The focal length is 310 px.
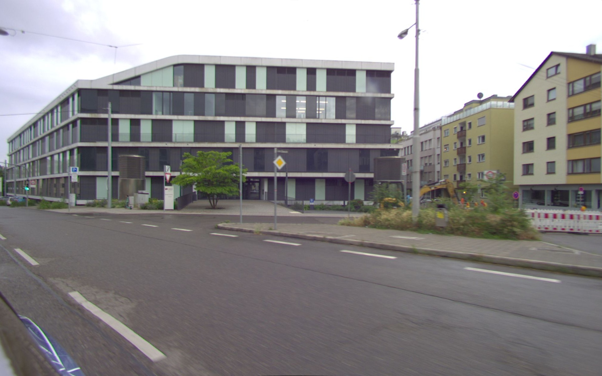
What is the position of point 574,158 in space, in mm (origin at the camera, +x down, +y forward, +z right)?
(-2914, 33231, 29559)

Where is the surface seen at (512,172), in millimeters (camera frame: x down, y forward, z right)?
(-2056, 46579, 32240)

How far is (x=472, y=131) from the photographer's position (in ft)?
165

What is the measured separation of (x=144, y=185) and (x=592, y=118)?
154 feet

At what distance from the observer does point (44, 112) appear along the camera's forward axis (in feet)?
175

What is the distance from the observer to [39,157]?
193 feet

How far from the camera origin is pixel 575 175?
109 feet

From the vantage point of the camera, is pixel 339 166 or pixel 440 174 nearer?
pixel 339 166

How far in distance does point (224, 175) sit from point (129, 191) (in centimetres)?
1285

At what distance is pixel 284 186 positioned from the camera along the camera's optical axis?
4196 cm

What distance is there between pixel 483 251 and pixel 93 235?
46.8 ft

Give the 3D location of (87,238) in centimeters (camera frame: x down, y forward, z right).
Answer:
(195, 1217, -811)

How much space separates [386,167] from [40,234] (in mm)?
28542

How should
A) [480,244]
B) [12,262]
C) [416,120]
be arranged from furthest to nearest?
[416,120] → [480,244] → [12,262]

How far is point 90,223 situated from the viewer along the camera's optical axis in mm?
19322

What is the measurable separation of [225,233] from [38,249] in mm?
6220

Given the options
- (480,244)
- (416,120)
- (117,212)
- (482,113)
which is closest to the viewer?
(480,244)

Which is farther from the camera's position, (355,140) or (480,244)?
(355,140)

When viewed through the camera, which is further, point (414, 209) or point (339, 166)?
point (339, 166)

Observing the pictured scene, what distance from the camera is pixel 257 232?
12.0 metres

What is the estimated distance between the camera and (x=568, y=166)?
111 feet

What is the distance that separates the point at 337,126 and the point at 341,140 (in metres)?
1.96

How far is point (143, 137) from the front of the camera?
40.7 m
